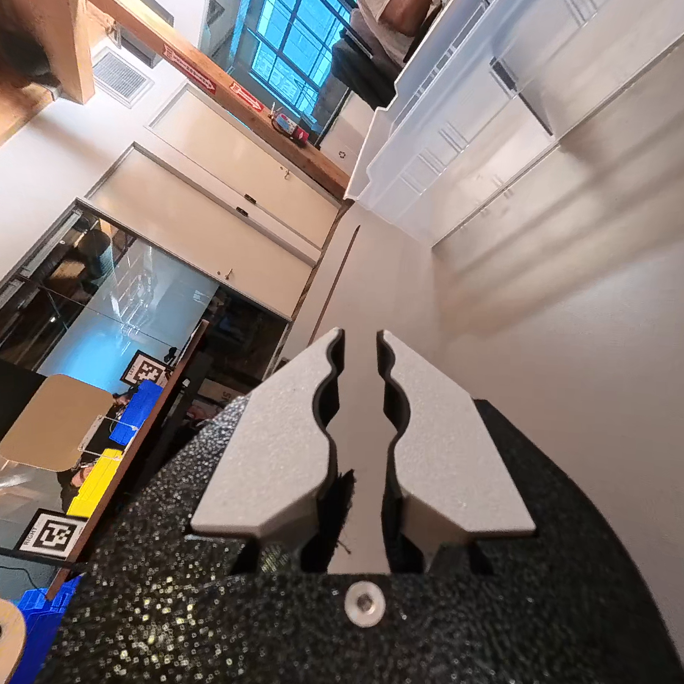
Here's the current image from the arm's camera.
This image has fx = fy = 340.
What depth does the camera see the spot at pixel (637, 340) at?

The spot at pixel (637, 340) sits about 141 mm away.

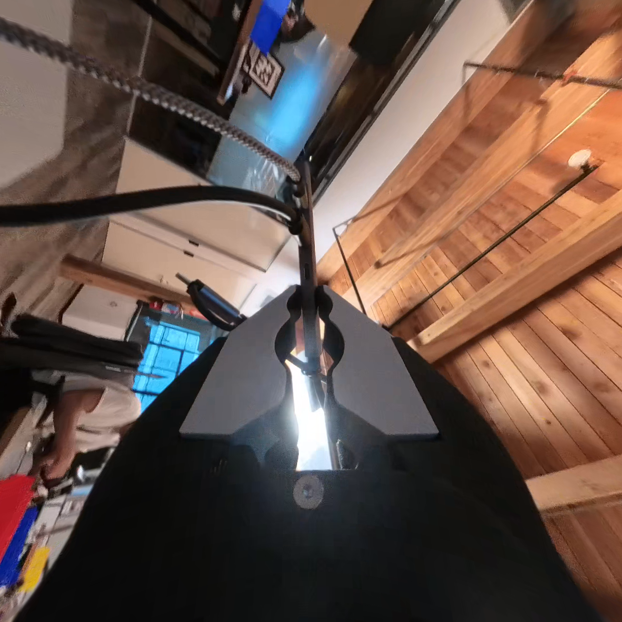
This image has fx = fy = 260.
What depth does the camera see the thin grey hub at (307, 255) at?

The thin grey hub at (307, 255) sits about 131 mm away.

